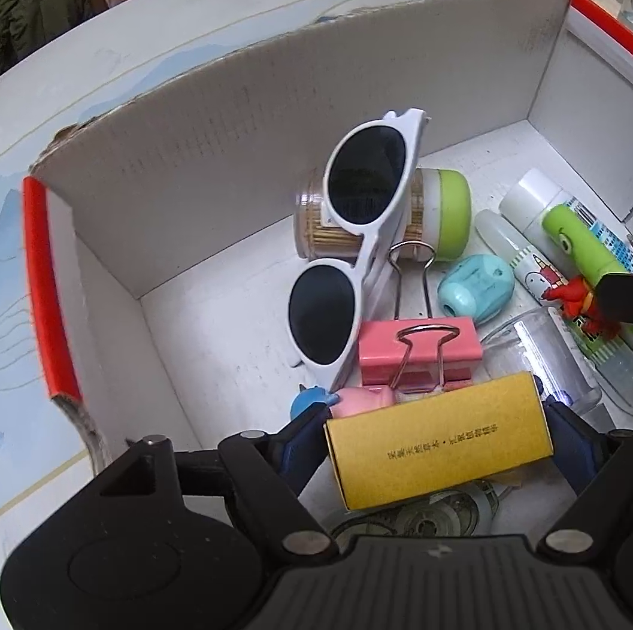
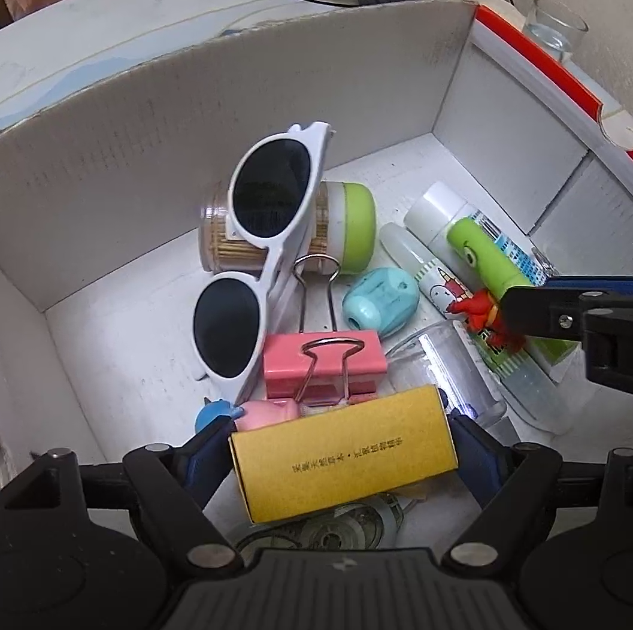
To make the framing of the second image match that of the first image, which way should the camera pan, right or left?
Left
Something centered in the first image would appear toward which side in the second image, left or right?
Left
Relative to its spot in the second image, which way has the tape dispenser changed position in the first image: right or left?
Right
